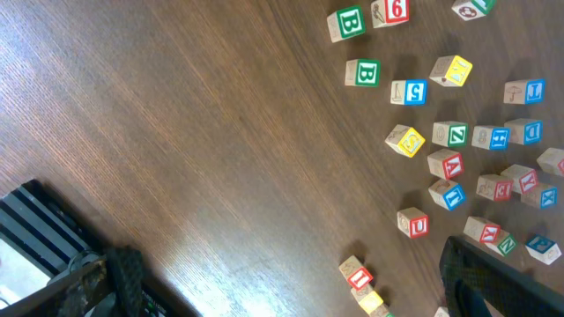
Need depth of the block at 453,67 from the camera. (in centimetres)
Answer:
36.0 cm.
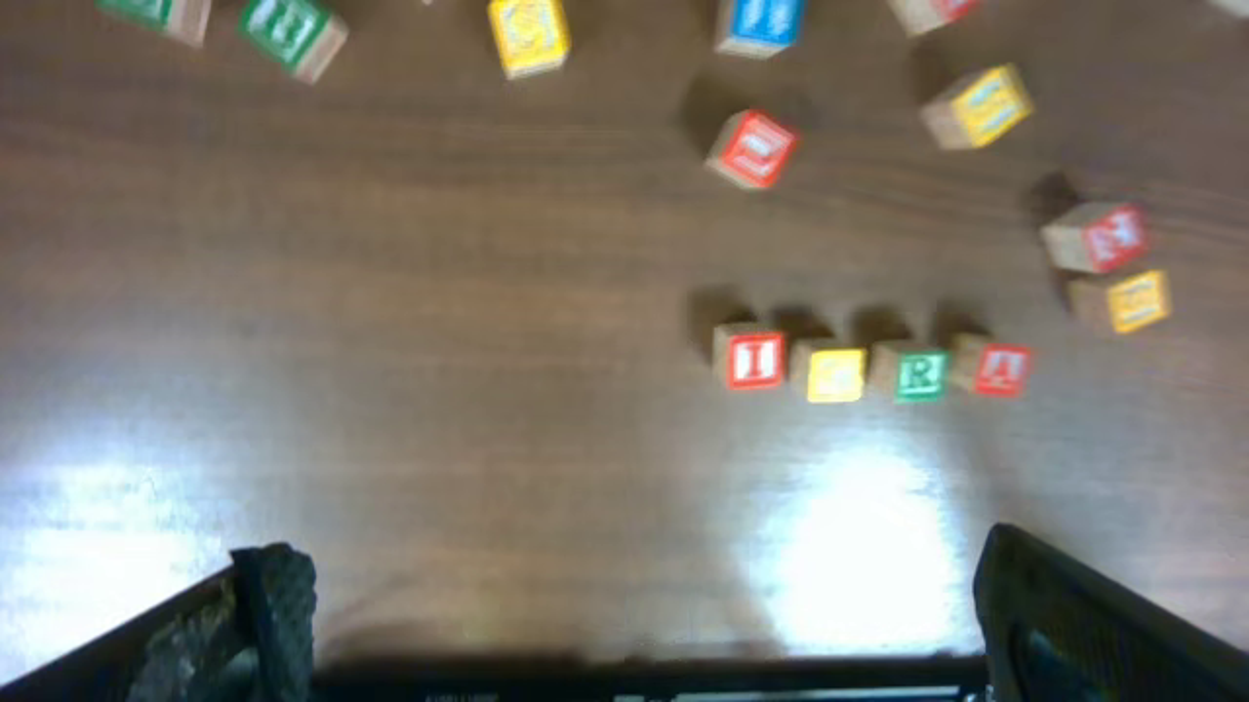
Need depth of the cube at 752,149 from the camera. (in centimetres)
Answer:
32.4 cm.
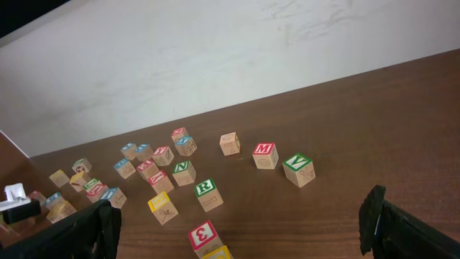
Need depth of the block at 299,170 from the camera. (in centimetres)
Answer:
30.8 cm.
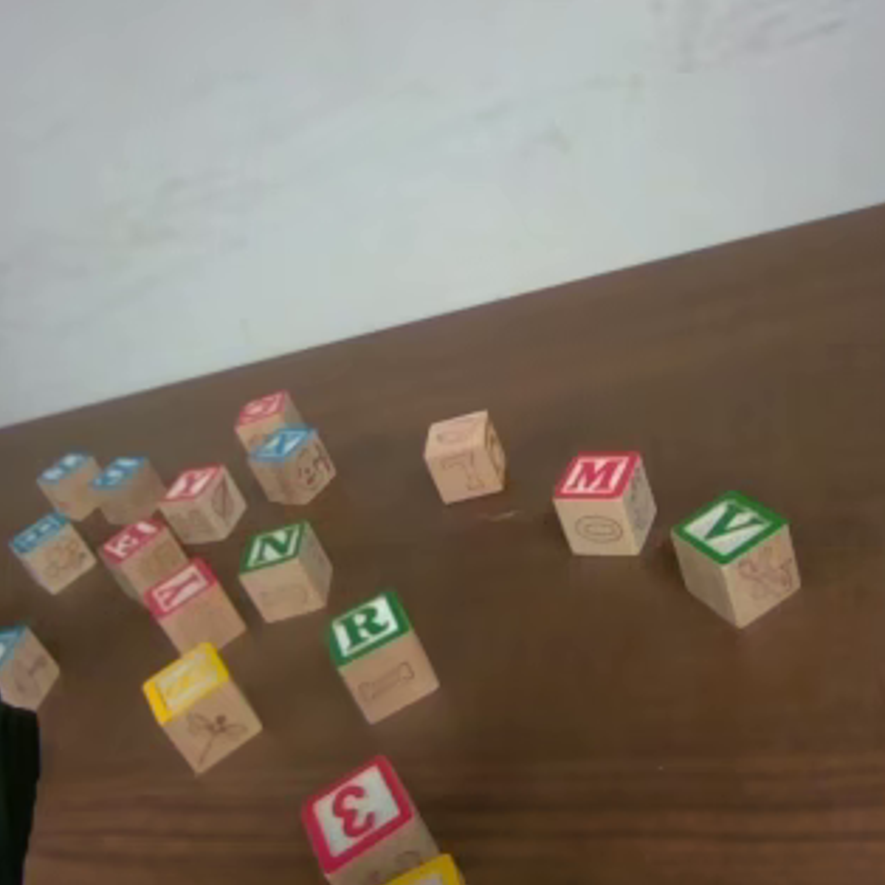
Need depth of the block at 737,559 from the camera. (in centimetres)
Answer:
30.8 cm.
